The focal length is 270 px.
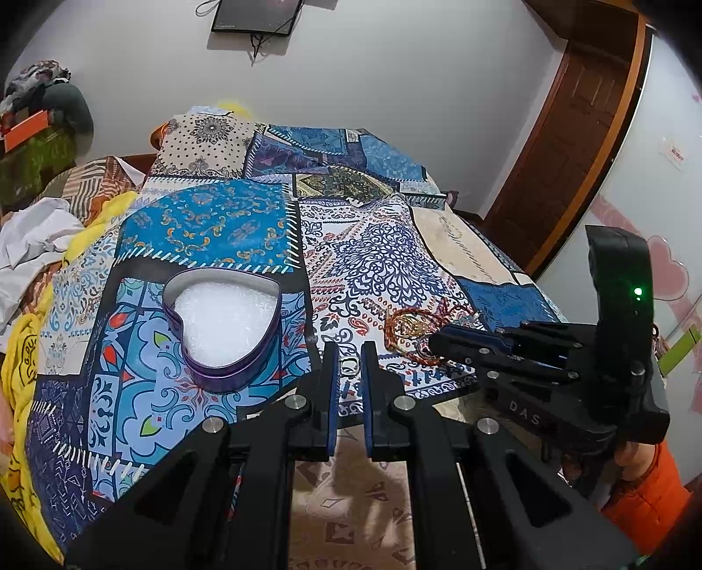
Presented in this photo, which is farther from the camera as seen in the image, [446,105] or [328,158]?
[446,105]

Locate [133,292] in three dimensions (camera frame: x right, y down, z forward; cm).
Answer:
(-19.7, 0.9, 18.4)

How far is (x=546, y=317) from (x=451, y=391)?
26.3cm

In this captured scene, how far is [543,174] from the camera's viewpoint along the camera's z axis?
4.889 ft

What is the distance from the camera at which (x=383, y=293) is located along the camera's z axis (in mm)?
232

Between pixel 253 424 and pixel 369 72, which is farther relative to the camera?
pixel 369 72

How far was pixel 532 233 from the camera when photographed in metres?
1.607

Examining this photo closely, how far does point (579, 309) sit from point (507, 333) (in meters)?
1.152

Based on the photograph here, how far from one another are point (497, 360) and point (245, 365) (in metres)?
0.158

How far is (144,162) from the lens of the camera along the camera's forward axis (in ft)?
2.133

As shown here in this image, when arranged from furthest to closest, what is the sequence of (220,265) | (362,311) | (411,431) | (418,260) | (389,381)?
(418,260), (220,265), (362,311), (389,381), (411,431)

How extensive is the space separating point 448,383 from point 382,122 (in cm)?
161.6

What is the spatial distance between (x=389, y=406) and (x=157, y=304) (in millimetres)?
215

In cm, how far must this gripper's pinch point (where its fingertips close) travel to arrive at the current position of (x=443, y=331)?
9.0

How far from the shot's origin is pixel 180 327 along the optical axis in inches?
6.41

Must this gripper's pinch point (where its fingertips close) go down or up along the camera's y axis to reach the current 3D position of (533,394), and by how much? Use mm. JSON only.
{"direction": "down", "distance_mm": 23}

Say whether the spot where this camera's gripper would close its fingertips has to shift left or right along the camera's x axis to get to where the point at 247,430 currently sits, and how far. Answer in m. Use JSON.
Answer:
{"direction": "left", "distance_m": 0.030}

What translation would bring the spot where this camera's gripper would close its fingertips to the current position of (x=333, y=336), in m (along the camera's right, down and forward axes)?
(-0.013, 0.004, 0.062)

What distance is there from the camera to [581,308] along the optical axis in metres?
0.873

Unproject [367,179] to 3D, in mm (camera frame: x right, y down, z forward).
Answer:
(35, -226, 561)

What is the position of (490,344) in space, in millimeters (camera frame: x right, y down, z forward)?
(94, 42, 163)

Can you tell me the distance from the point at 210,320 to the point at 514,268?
1.479 feet

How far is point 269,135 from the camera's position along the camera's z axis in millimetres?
615

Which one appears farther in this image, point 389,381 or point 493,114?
point 493,114

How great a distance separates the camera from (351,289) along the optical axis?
0.739 ft

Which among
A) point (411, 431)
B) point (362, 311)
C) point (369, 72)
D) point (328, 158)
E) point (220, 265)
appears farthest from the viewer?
point (369, 72)

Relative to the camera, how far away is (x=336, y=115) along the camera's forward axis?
1.307 meters
